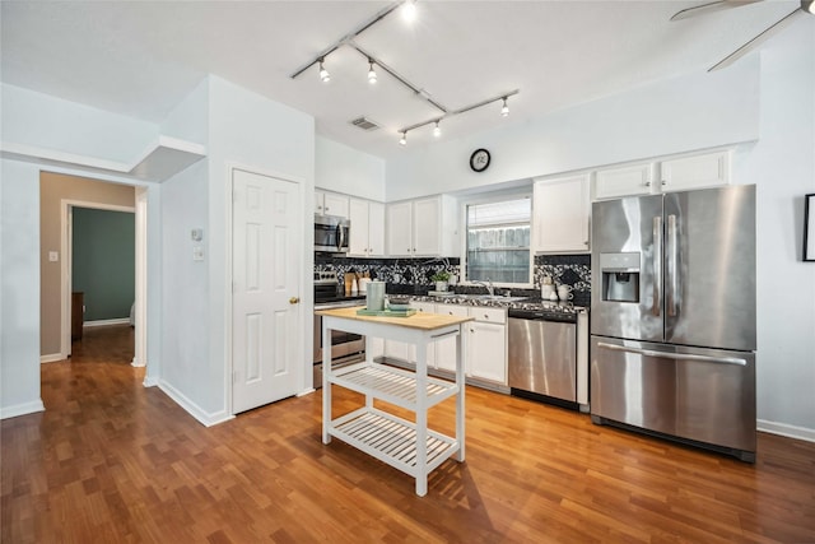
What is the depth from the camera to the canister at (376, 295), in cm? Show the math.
Opposite edges: (376, 280), (375, 312)
Actual span across the line of sight ≈ 22.3 cm
Span in the image = √((376 - 375)² + (312 - 280)²) = 32 px
Focal length ≈ 340 px
Depth = focal length × actual span / span in the image = 340 × 22.3 / 32 = 236.9 cm
